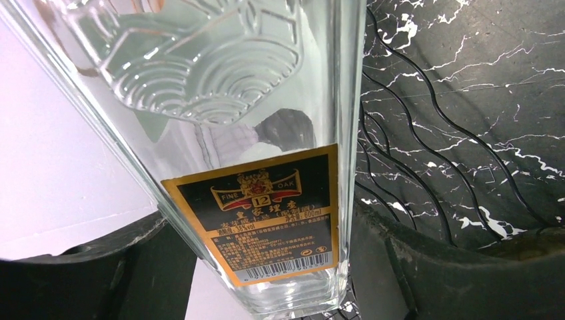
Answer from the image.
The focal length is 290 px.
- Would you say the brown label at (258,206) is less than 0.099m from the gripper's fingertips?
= Yes.
